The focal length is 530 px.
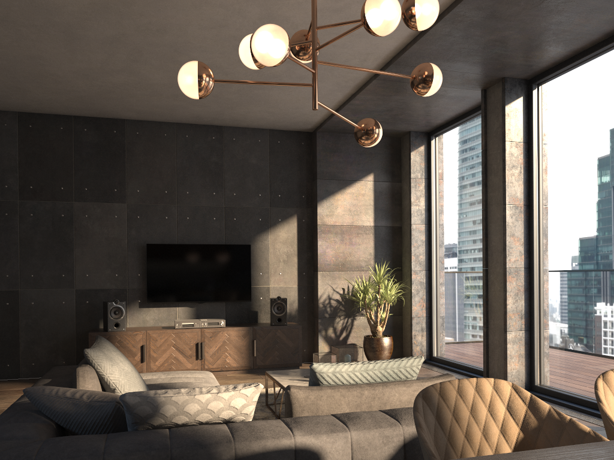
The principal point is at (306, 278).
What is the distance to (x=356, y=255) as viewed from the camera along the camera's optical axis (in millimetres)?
6979

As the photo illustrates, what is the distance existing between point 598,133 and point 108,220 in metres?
5.16

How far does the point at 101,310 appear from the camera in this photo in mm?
6285

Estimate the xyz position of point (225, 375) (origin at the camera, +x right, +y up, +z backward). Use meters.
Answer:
(-0.95, -1.13, -6.16)

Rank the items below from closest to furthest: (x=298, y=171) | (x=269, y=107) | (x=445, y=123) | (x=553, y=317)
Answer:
(x=553, y=317) → (x=269, y=107) → (x=445, y=123) → (x=298, y=171)

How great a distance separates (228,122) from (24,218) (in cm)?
262

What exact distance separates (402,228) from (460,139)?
1.42 metres

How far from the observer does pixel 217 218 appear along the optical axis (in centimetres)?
667

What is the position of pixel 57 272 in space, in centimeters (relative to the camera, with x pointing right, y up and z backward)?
(-290, 7, -615)

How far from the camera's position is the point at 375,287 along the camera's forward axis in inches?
269

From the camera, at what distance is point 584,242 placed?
4.47 metres

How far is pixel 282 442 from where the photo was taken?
1862mm

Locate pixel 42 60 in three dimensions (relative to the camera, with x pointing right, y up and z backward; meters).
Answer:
(-2.31, 1.91, -4.63)

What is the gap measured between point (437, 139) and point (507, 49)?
7.83 ft

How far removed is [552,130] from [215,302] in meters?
4.14

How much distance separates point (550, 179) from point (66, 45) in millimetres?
4342

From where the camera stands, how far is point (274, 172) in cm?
687

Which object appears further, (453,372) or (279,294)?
(279,294)

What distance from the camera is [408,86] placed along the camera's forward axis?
205 inches

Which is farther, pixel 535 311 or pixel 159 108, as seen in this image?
pixel 159 108

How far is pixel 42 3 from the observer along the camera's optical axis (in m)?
3.68

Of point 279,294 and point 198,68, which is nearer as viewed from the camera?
point 198,68

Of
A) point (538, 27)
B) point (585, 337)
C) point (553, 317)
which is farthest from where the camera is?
point (553, 317)
